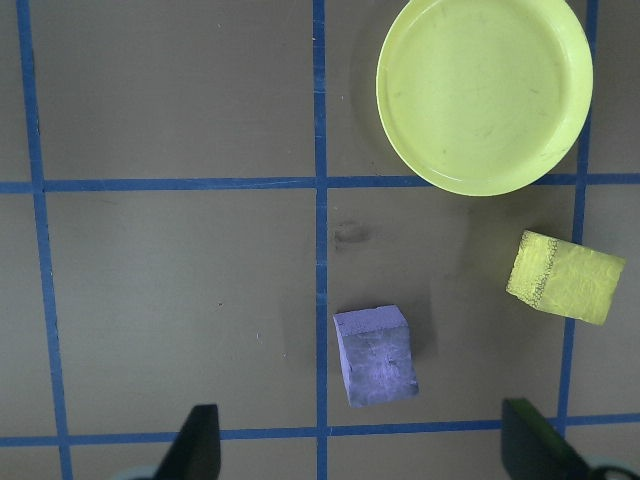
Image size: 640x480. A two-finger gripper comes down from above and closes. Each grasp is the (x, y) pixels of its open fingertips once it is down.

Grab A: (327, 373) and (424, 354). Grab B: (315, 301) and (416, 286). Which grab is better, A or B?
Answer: A

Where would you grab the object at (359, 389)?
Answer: [[331, 359], [417, 344]]

